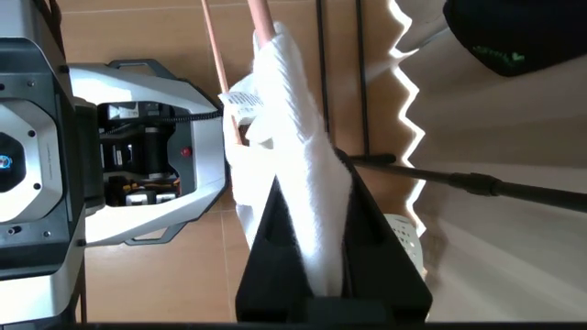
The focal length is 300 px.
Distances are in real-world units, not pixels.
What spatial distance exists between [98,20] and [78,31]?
3.37 inches

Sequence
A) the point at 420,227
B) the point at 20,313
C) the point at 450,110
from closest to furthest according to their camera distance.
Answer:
the point at 20,313
the point at 450,110
the point at 420,227

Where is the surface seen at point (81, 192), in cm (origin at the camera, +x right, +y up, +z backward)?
(-28.4, -3.3, -38.9)

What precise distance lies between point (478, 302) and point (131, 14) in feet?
5.38

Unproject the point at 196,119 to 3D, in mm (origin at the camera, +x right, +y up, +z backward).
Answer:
(-304, 154, -932)

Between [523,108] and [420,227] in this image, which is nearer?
[523,108]

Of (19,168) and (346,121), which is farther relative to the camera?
(346,121)

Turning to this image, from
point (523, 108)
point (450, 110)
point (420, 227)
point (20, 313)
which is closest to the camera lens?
point (20, 313)

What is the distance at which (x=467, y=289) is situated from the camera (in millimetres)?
1053

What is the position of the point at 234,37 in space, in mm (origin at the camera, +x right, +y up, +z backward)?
(-231, 521, -1159)

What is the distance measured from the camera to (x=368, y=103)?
1157 millimetres

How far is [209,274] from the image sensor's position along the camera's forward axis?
1.23 meters

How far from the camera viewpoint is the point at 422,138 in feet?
3.83

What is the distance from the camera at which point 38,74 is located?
347 millimetres

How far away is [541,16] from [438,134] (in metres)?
0.63

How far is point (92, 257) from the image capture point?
3.826 ft

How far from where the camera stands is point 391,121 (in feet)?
3.84

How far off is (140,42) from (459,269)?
58.31 inches

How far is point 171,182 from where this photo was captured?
1.06 m

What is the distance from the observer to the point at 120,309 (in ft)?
3.92

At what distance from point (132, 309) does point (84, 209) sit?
3.383 ft

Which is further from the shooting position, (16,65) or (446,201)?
(446,201)

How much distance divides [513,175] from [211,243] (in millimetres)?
1056
